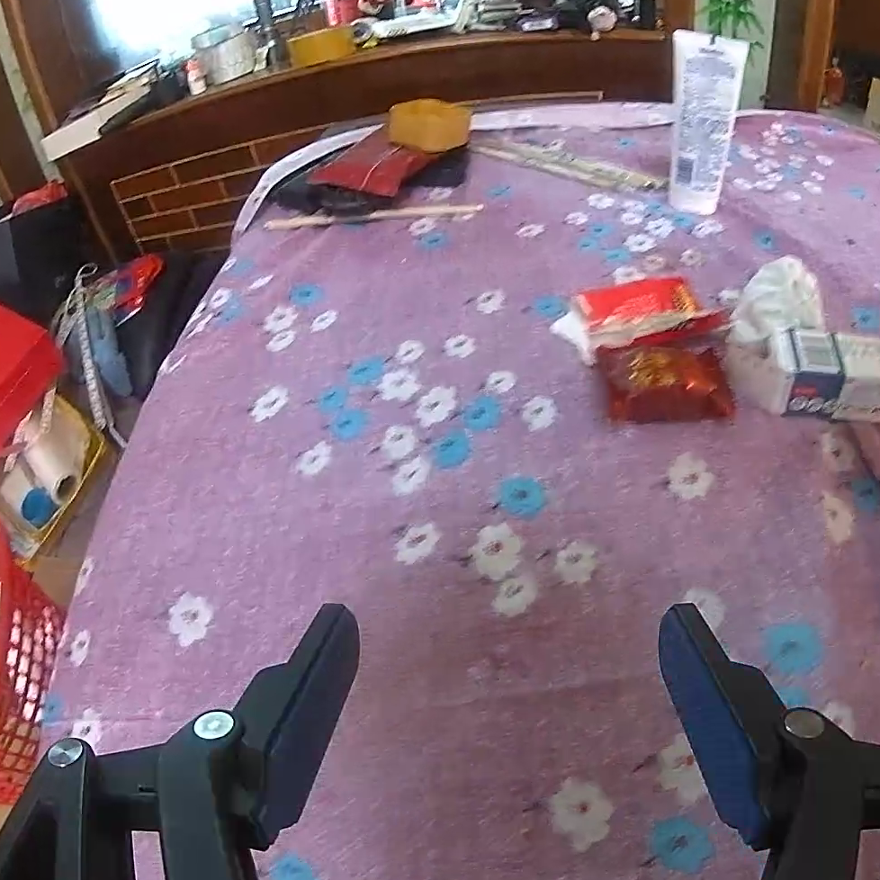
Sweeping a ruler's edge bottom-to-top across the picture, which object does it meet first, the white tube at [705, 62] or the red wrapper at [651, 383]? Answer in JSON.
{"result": "the red wrapper"}
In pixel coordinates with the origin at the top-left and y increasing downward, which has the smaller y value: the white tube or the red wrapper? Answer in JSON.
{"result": "the white tube"}
